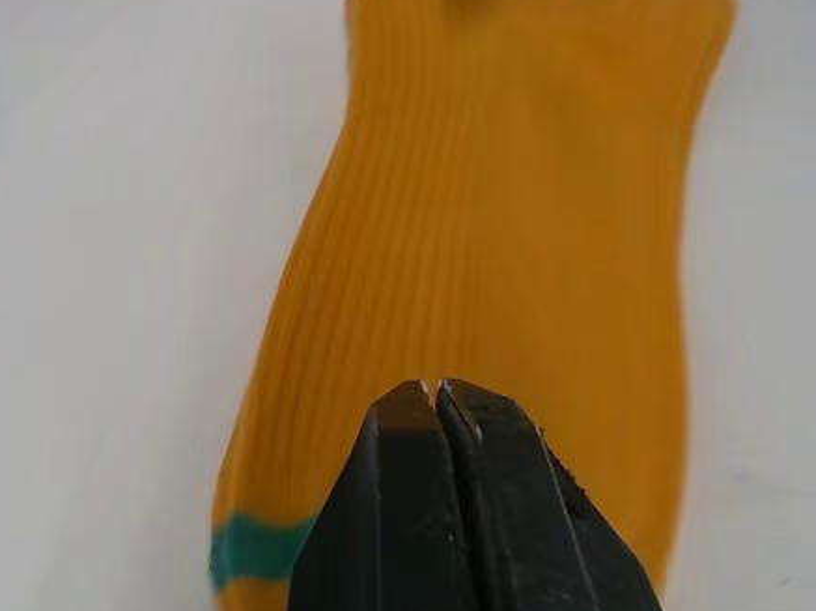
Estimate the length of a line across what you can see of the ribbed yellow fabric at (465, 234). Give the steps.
True size ~ 7.6 cm
Opposite edges: (307, 216), (676, 258)
Apparent size = sqrt((676 - 307)**2 + (258 - 216)**2) = 371 px
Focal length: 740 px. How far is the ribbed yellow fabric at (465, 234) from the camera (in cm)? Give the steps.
Depth = focal length * true size / apparent size = 740 * 7.6 / 371 = 15.2 cm
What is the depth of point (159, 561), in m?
0.126
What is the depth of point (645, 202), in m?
0.155
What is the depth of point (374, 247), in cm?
15.0
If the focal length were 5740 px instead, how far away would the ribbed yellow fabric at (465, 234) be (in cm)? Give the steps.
Depth = focal length * true size / apparent size = 5740 * 7.6 / 371 = 117.6 cm
